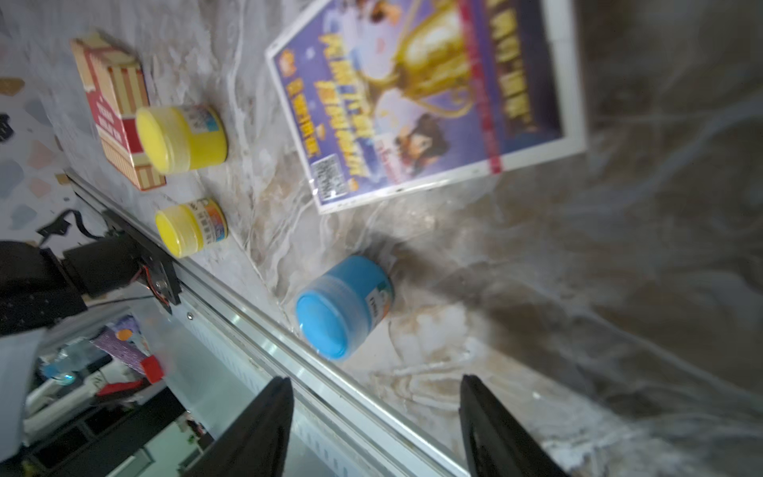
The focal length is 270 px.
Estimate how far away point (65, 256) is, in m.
0.30
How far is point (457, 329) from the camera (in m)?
0.12
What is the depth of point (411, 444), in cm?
16.5
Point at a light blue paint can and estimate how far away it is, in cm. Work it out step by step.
Position in the image: (345, 302)
Edges: (319, 277), (370, 331)
Span in pixels = sqrt((370 - 319)^2 + (331 - 277)^2) = 74 px
Real span: about 3.0 cm
Distance = focal length * real span / span in pixels = 270 * 3.0 / 74 = 10.9 cm
